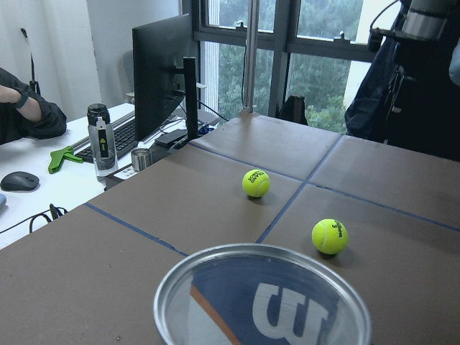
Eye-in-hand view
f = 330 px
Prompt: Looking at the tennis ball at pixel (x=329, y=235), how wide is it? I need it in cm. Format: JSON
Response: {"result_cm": 7}

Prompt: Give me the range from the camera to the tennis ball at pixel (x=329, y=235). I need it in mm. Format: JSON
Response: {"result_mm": 631}

